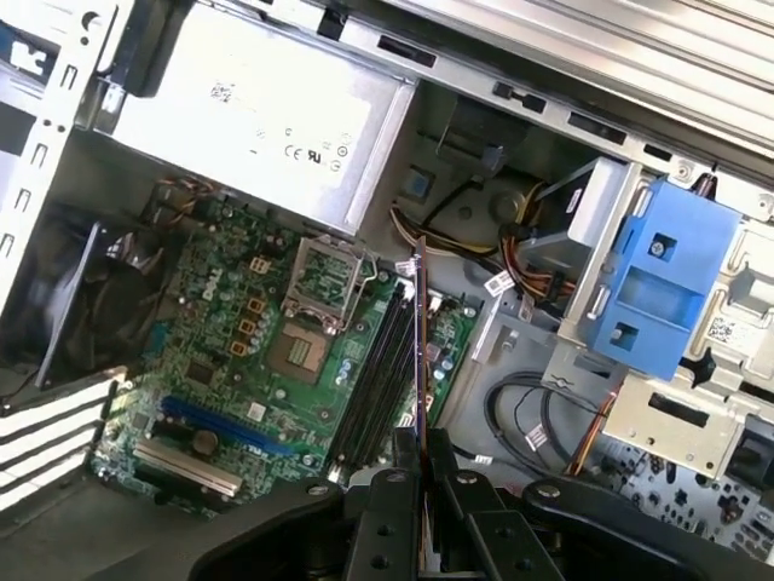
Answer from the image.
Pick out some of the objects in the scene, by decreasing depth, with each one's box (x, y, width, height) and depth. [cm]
green motherboard: [92, 199, 384, 318], 37.4 cm
black cable: [484, 372, 67, 105], 37.1 cm
black cable: [541, 390, 31, 75], 35.2 cm
black cable: [532, 376, 67, 39], 32.4 cm
black cooling fan: [0, 206, 173, 180], 25.0 cm
blue plastic drive bracket: [585, 180, 155, 200], 21.1 cm

